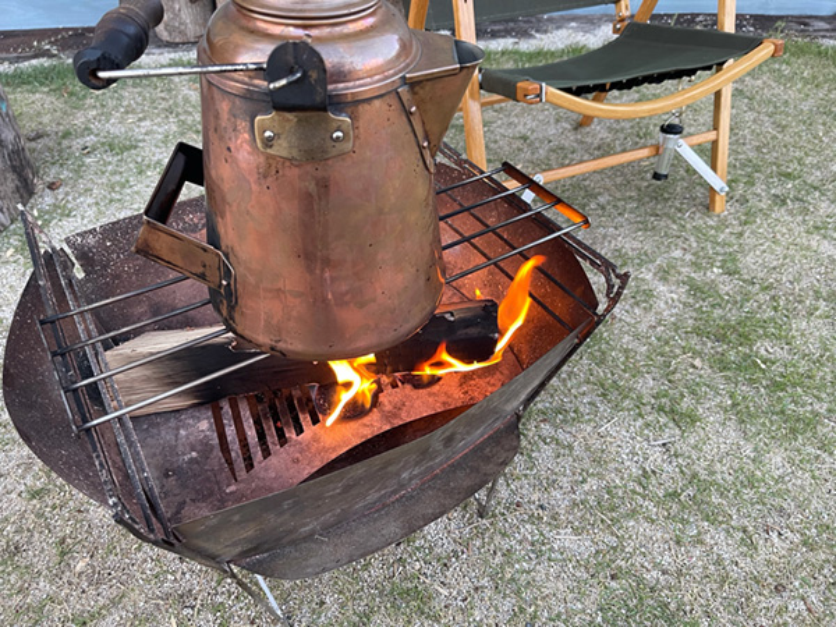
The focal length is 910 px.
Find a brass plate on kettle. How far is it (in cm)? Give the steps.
Pixel: (304, 135)
Endpoints: (255, 133), (353, 137)
Apparent size = sqrt((353 - 255)**2 + (137 - 133)**2) = 98 px
True size ~ 6.3 cm
Distance = focal length * true size / apparent size = 910 * 6.3 / 98 = 58.5 cm
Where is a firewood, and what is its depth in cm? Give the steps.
Pixel: (279, 371)
Endpoints: (114, 379), (496, 335)
Apparent size = sqrt((496 - 114)**2 + (379 - 335)**2) = 385 px
True size ~ 36.0 cm
Distance = focal length * true size / apparent size = 910 * 36.0 / 385 = 85.1 cm
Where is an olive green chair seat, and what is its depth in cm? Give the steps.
Pixel: (629, 62)
Endpoints: (481, 84), (760, 39)
Apparent size = sqrt((760 - 481)**2 + (84 - 39)**2) = 283 px
True size ~ 39.5 cm
Distance = focal length * true size / apparent size = 910 * 39.5 / 283 = 127.0 cm
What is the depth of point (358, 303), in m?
0.666
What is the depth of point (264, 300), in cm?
66.7
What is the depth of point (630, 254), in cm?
127.8
